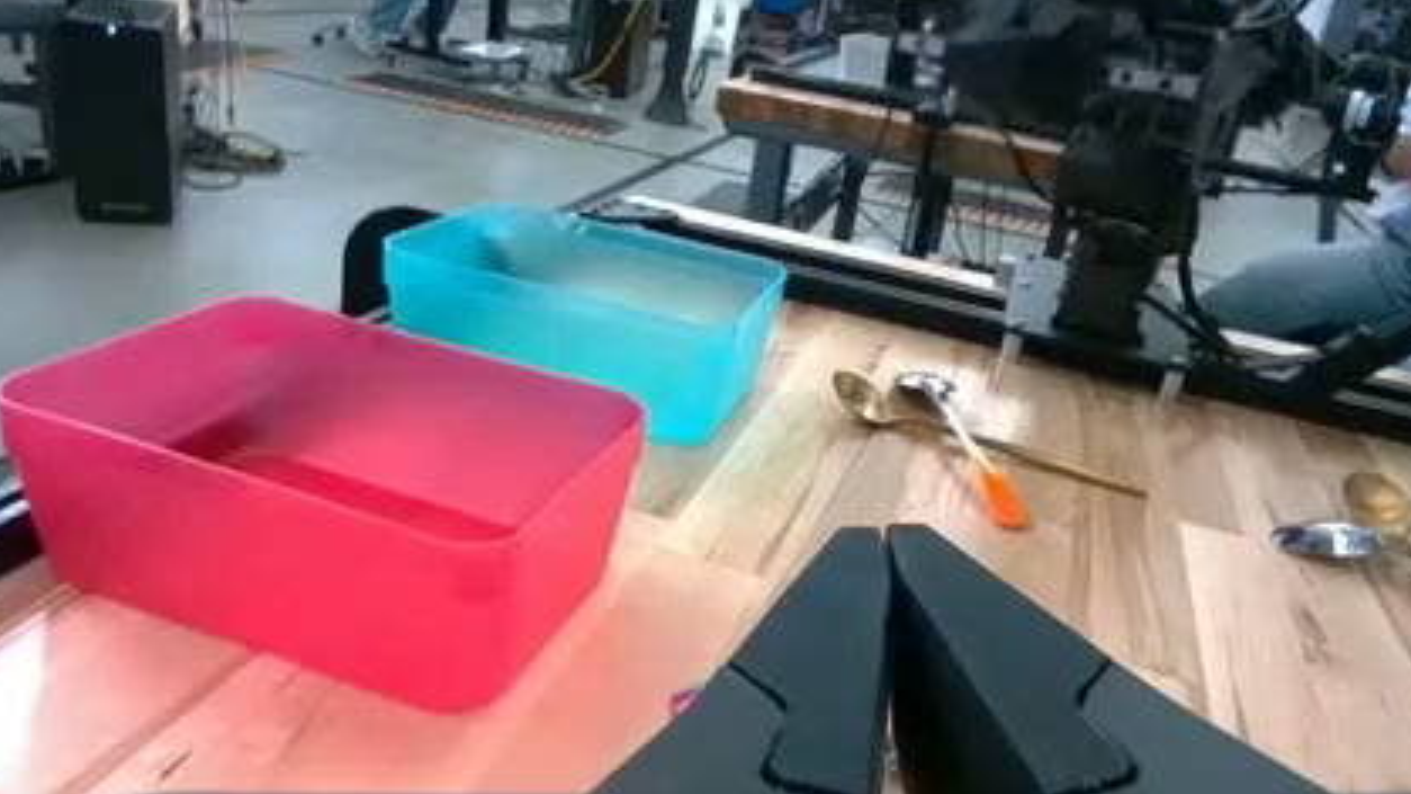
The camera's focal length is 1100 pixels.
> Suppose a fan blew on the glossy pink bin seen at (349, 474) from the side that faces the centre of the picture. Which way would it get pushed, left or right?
left
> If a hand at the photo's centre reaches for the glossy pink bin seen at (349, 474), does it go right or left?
left
